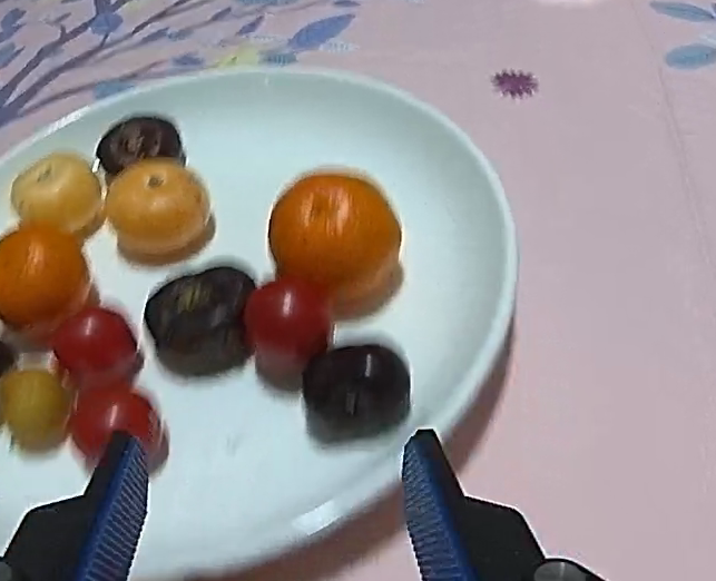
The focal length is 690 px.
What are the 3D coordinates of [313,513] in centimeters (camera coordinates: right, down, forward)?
(-1.0, 5.6, 16.7)

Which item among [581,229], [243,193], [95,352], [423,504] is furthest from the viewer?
[243,193]

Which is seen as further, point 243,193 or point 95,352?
point 243,193

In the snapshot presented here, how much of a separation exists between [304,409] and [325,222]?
0.062 metres

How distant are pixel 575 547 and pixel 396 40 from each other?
0.315m

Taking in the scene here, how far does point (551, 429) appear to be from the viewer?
211mm

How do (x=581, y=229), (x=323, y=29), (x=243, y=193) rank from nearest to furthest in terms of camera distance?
1. (x=581, y=229)
2. (x=243, y=193)
3. (x=323, y=29)

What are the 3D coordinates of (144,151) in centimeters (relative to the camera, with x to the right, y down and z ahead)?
(-9.8, -6.5, 30.3)

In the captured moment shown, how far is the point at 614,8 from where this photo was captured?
0.399m

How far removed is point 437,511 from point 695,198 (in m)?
0.228

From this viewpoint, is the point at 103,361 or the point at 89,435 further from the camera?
the point at 103,361

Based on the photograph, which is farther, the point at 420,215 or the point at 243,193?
the point at 243,193

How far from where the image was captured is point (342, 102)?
0.307 m

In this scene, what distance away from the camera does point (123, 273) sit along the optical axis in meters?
0.278

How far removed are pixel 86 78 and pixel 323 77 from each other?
0.208 metres

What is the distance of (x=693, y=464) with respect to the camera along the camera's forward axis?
0.192 meters

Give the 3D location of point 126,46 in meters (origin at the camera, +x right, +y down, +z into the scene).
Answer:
(-0.165, -0.178, 0.455)

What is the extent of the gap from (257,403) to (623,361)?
0.125 metres

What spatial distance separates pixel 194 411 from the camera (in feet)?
0.742

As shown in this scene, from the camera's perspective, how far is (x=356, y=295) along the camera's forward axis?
9.35 inches

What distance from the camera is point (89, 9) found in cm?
52.4

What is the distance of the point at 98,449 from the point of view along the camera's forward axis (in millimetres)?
197

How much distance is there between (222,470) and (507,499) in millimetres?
89
